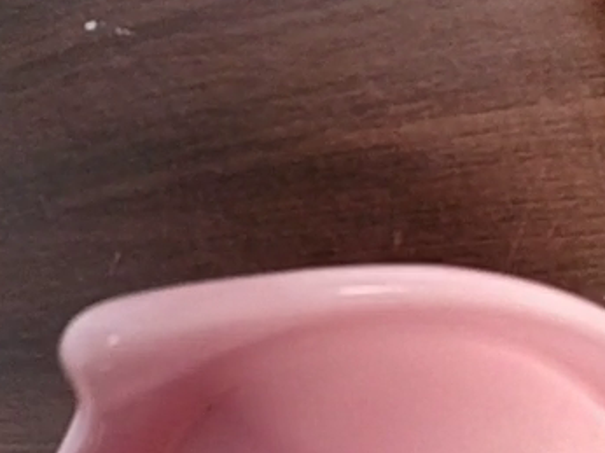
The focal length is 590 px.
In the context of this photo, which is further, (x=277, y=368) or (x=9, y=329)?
(x=9, y=329)

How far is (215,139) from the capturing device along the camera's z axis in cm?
12.1

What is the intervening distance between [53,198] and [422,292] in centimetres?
9.2

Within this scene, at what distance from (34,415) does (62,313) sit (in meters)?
0.026

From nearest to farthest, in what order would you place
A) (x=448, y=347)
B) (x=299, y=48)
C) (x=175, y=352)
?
(x=175, y=352), (x=448, y=347), (x=299, y=48)

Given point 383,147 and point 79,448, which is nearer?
point 79,448

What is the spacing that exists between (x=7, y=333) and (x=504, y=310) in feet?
0.364

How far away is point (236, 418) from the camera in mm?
103

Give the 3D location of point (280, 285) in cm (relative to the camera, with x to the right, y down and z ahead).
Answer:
(-0.3, 0.7, 6.9)

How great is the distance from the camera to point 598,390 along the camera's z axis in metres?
0.089

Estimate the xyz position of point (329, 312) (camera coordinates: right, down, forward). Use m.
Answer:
(0.004, 0.011, 0.075)

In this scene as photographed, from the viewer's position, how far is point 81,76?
128mm

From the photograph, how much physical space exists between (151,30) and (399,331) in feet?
0.280

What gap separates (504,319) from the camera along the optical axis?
0.252 feet

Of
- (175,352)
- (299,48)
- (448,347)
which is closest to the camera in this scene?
(175,352)

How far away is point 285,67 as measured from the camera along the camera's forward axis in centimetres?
12.0

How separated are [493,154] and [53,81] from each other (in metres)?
0.100

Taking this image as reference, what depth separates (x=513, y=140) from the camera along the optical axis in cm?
11.0

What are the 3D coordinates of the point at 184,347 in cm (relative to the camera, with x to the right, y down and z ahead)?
(-1.4, 1.4, 6.9)

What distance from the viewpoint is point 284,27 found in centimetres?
12.0

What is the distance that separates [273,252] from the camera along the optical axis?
0.116 meters

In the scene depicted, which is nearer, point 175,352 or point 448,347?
point 175,352

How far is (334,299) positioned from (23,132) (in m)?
0.097
